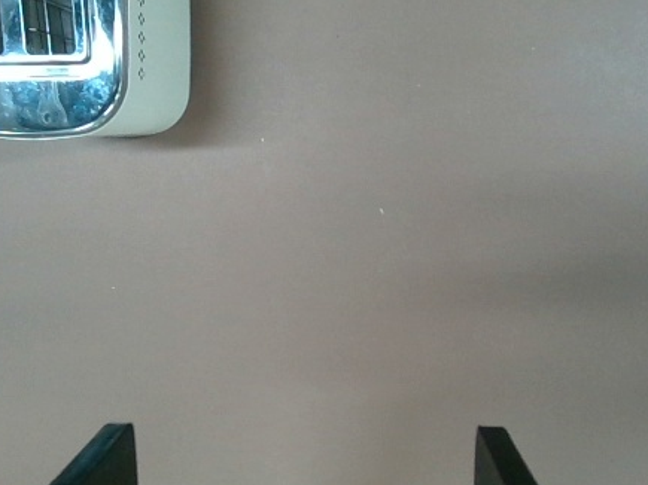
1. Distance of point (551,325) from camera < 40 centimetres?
No
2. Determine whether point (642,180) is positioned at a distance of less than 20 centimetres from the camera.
No
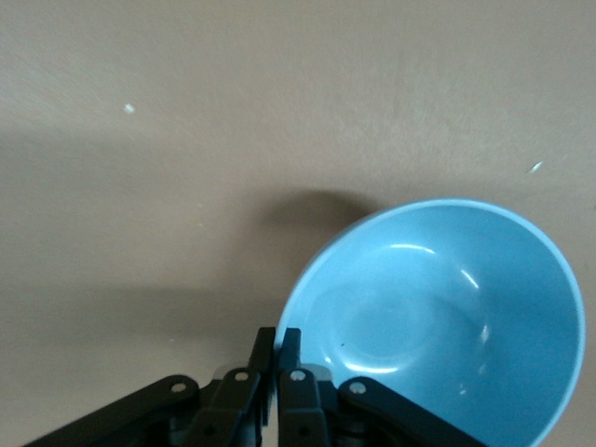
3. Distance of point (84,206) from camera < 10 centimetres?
No
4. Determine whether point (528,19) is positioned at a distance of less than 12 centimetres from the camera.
No
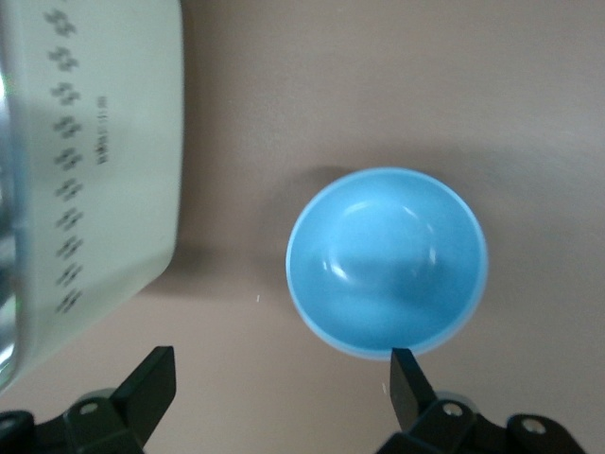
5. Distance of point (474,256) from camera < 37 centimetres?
Yes
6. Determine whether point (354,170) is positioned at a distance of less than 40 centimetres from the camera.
Yes
